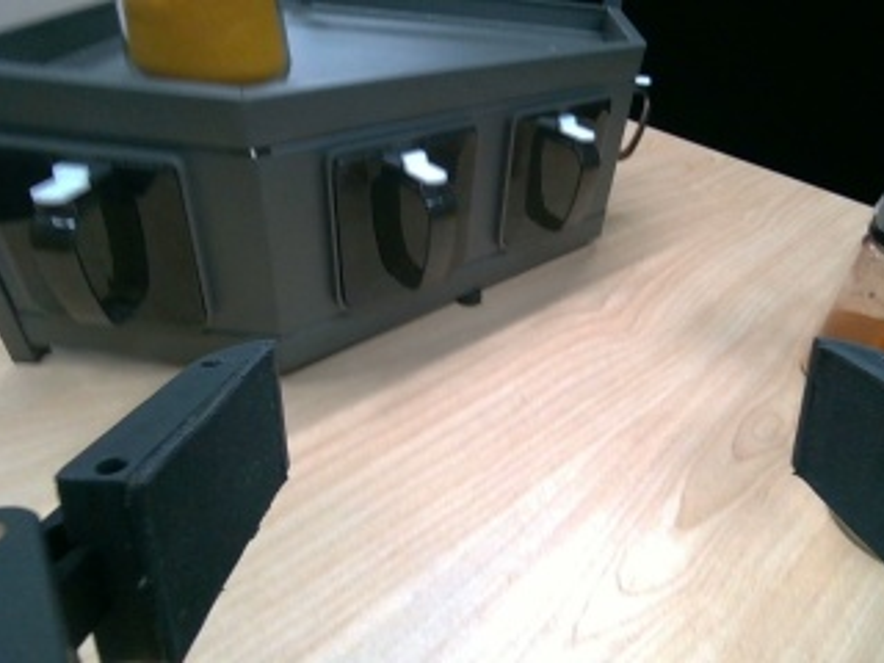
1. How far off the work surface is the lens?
The lens's height over the work surface is 0.205 m.
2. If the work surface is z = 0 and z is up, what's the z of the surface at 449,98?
Relative to the work surface, the height of the surface at 449,98 is 0.127 m.
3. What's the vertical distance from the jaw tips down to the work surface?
To bring its tips level with the work surface, the hand must descend 0.134 m.
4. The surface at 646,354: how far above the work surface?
Measured up from the work surface, the surface at 646,354 is at 0.000 m.
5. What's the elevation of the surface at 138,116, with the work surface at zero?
The surface at 138,116 is 0.130 m above the work surface.
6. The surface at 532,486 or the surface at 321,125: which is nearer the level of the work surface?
The one that's lower is the surface at 532,486.
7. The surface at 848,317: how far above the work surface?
Relative to the work surface, the height of the surface at 848,317 is 0.045 m.
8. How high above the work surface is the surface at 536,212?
Measured up from the work surface, the surface at 536,212 is at 0.053 m.
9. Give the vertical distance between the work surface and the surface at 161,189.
Relative to the work surface, the height of the surface at 161,189 is 0.103 m.
